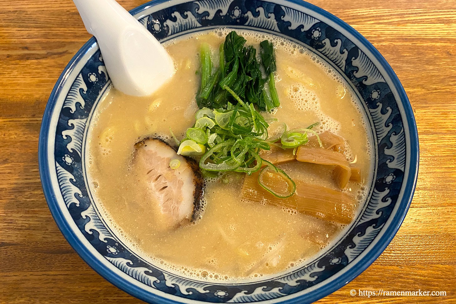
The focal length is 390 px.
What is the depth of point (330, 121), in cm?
23.2
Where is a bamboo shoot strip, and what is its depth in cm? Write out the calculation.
Location: (303, 198)
Opposite edges: (242, 186), (354, 209)
Apparent size = sqrt((354 - 242)^2 + (209 - 186)^2) = 114 px
True size ≈ 6.2 cm
Distance = focal length * true size / apparent size = 390 * 6.2 / 114 = 21.2 cm
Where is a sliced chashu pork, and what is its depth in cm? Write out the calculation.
Location: (170, 181)
Opposite edges: (147, 139), (190, 220)
Apparent size = sqrt((190 - 147)^2 + (220 - 139)^2) = 92 px
True size ≈ 5.3 cm
Distance = focal length * true size / apparent size = 390 * 5.3 / 92 = 22.5 cm
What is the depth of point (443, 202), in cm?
22.1
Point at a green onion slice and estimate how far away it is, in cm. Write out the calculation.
Location: (279, 181)
Opposite edges: (262, 169), (292, 195)
Apparent size = sqrt((292 - 262)^2 + (195 - 169)^2) = 40 px
True size ≈ 2.1 cm
Distance = focal length * true size / apparent size = 390 * 2.1 / 40 = 20.5 cm
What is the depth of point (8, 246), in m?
0.22
